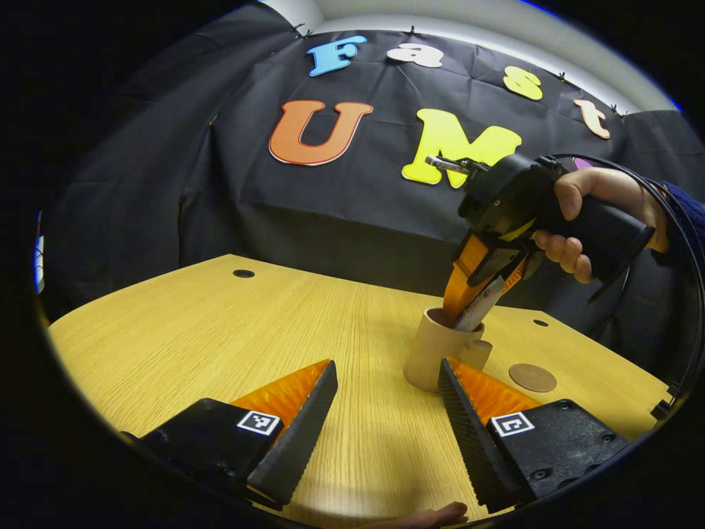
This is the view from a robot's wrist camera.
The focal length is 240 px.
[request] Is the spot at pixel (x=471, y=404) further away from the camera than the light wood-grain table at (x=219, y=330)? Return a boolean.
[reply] False
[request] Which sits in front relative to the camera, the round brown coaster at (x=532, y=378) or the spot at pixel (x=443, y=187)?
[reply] The round brown coaster at (x=532, y=378).
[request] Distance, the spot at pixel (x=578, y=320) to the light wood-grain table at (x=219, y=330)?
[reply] Approx. 41.9 inches.
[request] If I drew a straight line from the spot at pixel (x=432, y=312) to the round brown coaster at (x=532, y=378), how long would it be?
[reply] Approx. 8.6 inches.
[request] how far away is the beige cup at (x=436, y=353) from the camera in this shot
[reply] Approx. 8.3 inches.
